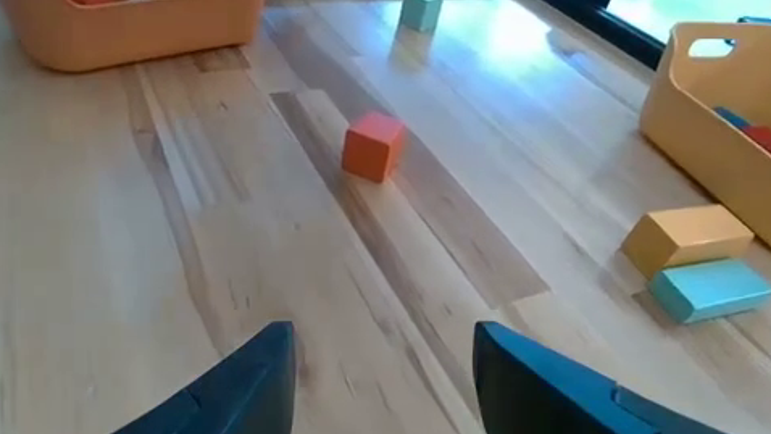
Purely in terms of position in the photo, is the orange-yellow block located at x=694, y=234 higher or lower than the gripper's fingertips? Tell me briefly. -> The orange-yellow block located at x=694, y=234 is higher in the photo.
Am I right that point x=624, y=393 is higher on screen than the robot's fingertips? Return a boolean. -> False.
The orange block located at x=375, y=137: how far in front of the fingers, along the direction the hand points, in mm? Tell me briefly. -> 229 mm ahead.
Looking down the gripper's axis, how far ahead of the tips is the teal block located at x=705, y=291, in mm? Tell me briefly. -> 165 mm forward.
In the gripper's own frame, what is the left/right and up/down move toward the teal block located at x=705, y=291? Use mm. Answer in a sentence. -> In the gripper's frame, pointing the fingers straight at the teal block located at x=705, y=291 calls for a shift of 189 mm right and 64 mm down.
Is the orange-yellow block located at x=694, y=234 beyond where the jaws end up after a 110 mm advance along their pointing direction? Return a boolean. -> true
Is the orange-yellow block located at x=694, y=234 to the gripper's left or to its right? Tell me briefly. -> Looks like right.
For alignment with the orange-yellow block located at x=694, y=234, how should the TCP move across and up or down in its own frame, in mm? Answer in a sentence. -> The alignment correction needed for the orange-yellow block located at x=694, y=234 in the end effector's frame is 191 mm right and 38 mm down.
